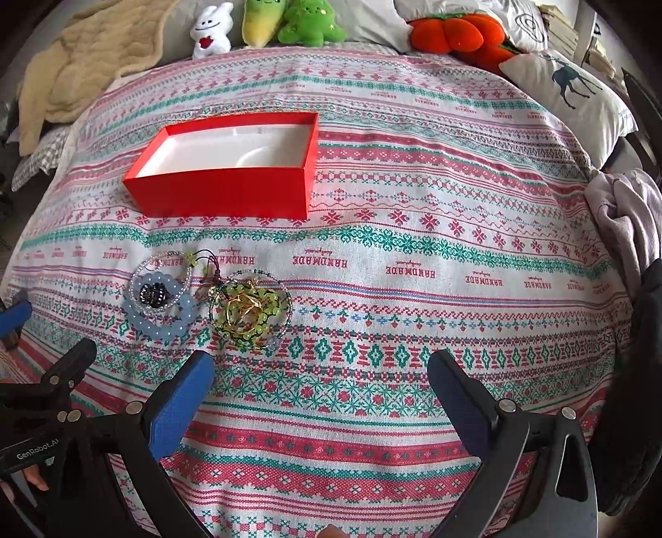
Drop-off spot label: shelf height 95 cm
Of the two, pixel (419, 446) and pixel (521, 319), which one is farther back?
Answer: I think pixel (521, 319).
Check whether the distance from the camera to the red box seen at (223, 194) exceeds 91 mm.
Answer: yep
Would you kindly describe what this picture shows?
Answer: An open red box with a white interior and a small pile of beaded, bracelet-like loops lie on a patterned cloth, with plush toys and pillows behind them and black gripper parts in the foreground.
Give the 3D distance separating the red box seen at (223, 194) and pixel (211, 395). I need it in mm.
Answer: Approximately 157 mm.
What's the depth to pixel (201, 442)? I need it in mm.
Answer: Somewhere near 123 mm.
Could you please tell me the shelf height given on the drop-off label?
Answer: 95 cm
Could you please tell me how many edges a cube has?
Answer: A cube has twelve edges.
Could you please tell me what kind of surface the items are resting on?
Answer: They are resting on a patterned fabric cover with red, green and white bands, which appears to be spread over a bed or sofa.
